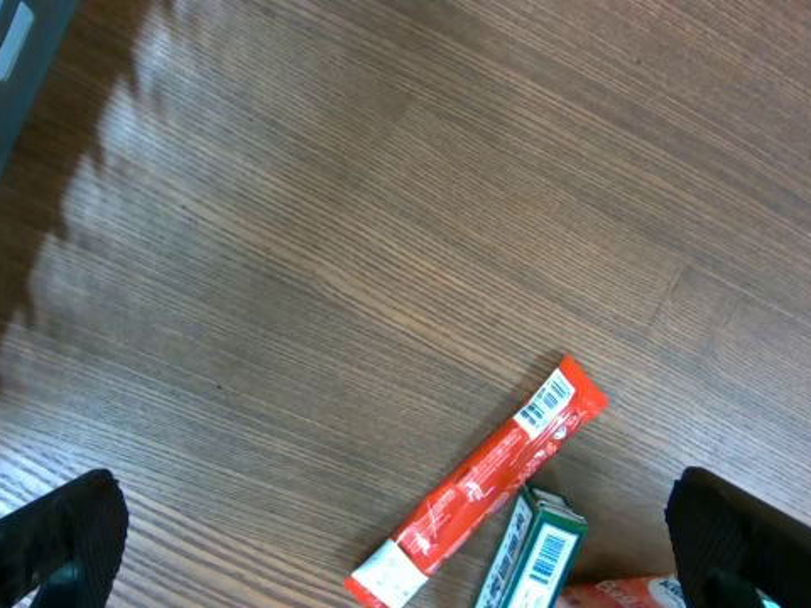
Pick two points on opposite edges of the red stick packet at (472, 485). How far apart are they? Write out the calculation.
Real span ~ 2.7 cm
Endpoints: (456, 469), (495, 508)
Span in the image = sqrt((495 - 456)**2 + (508 - 469)**2) = 55 px
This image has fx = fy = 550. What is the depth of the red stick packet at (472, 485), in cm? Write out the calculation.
Distance = focal length * real span / span in the image = 550 * 2.7 / 55 = 27.0 cm
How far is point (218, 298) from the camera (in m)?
0.249
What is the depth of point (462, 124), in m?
0.260
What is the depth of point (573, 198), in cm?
27.1
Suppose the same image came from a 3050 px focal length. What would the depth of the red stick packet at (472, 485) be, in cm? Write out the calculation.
Distance = focal length * real span / span in the image = 3050 * 2.7 / 55 = 149.7 cm
